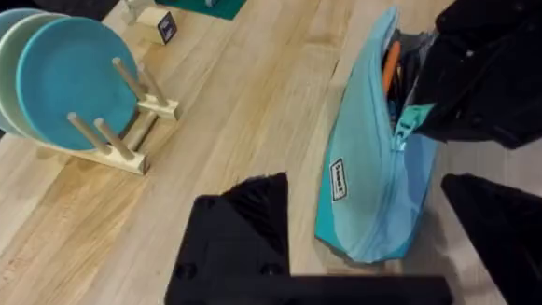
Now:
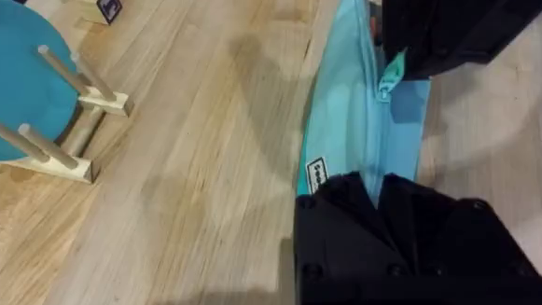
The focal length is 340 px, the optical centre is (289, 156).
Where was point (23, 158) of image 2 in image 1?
[92, 149]
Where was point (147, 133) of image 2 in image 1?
[192, 135]
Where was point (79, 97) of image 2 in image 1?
[138, 102]
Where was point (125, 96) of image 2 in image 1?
[176, 103]
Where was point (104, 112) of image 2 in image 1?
[157, 116]
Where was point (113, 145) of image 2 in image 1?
[163, 144]
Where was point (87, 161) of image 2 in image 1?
[141, 155]
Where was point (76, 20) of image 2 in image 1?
[139, 40]
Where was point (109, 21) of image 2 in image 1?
[165, 42]
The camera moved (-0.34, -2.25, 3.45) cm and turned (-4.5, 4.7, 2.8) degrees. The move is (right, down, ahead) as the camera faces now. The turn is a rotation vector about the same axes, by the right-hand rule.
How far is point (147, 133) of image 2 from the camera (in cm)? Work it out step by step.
Same point in image 1: (192, 135)
Lens distortion: small
With the camera's turn undone = (192, 135) rotated by (4.5, -4.7, -2.8) degrees = (159, 113)
Disparity in y = 113 - 133 = -20 px
Pixels from centre = 113 - 156 = -43 px
Depth = (focal length · move down - pixels from centre · move ahead) / disparity = (340 · (-2.25) - (-43) · 3.45) / (-20) = (-765 - (-148.35)) / (-20) = -616.65 / (-20) = 30.8 cm
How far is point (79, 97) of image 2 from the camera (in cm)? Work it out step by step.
Same point in image 1: (138, 102)
Lens distortion: small
With the camera's turn undone = (138, 102) rotated by (4.5, -4.7, -2.8) degrees = (97, 80)
Disparity in x = 97 - 79 = 18 px
Pixels from centre = 97 - 289 = -192 px
Depth = (focal length · move right - pixels from centre · move ahead) / disparity = (340 · (-0.34) - (-192) · 3.45) / 18 = (-115.6 - (-662.4)) / 18 = 546.8 / 18 = 30.4 cm
